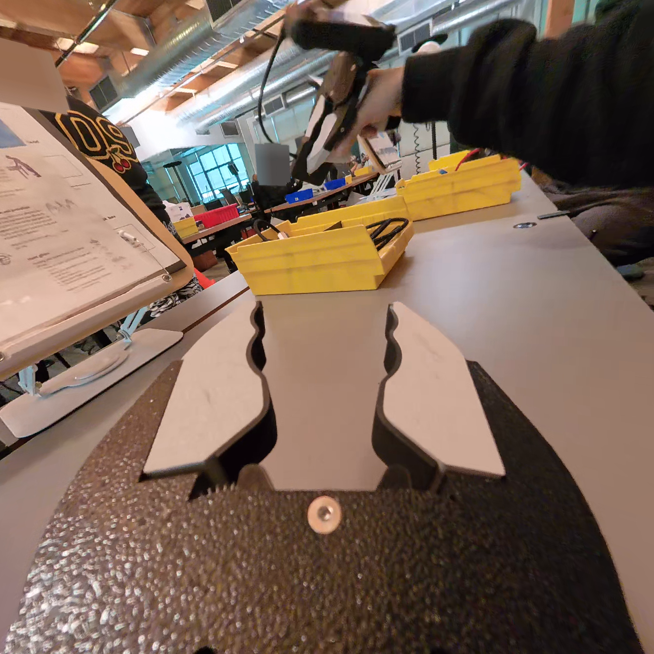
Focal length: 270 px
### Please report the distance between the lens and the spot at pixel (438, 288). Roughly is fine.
0.38 metres

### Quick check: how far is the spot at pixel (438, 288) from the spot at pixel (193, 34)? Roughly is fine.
4.80 metres

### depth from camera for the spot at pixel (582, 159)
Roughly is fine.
0.31 metres

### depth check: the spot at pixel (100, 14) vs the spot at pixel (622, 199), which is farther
the spot at pixel (100, 14)

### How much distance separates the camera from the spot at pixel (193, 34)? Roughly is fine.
3.26 metres

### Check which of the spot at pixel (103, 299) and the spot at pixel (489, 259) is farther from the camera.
the spot at pixel (489, 259)

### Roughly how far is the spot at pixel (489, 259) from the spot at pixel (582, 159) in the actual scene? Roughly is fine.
0.14 metres

